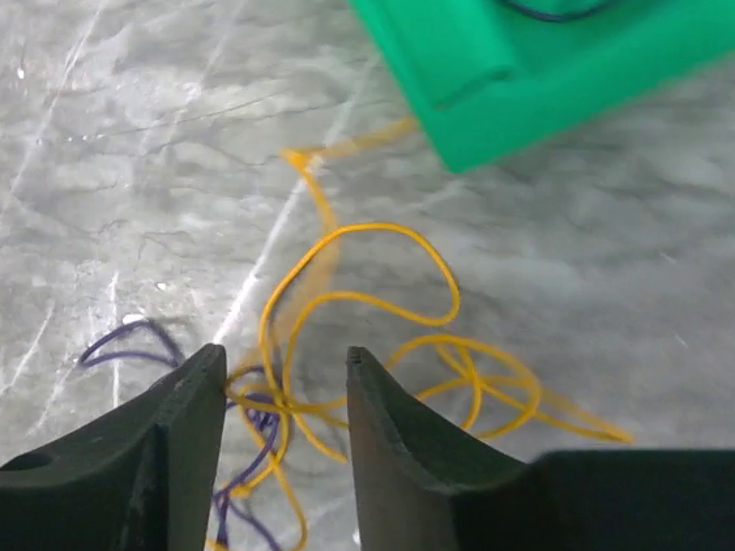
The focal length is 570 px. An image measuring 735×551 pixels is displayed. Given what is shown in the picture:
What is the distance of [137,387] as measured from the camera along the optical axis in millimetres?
180

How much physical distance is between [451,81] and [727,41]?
50 mm

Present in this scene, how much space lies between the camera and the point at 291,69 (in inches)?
6.28

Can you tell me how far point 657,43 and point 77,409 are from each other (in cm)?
18.7

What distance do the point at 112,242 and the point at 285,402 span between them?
75 millimetres

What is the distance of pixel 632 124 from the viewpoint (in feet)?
0.54

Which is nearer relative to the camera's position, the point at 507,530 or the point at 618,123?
the point at 507,530

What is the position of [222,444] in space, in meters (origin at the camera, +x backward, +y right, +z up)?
(-0.185, -0.049, -0.057)

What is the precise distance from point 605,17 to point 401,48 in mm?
59

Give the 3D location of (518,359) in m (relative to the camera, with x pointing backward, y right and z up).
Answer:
(-0.179, 0.046, -0.026)

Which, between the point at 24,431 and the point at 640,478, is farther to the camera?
the point at 24,431

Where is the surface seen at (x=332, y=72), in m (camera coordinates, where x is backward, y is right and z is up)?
(-0.160, -0.010, 0.057)

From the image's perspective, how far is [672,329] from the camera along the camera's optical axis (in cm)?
17.7

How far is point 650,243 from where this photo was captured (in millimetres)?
171

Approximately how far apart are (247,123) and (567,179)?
93 mm

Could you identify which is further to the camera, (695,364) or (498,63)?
(695,364)

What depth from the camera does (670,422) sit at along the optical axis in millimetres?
183

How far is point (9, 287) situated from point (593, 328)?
18.4 centimetres

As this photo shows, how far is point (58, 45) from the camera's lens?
157 mm

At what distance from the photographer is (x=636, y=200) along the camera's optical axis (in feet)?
0.55

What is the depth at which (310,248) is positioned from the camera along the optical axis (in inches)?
6.72

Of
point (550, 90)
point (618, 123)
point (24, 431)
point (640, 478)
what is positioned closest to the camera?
point (640, 478)

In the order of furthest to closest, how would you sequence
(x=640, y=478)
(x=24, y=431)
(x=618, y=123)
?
(x=24, y=431) > (x=618, y=123) > (x=640, y=478)
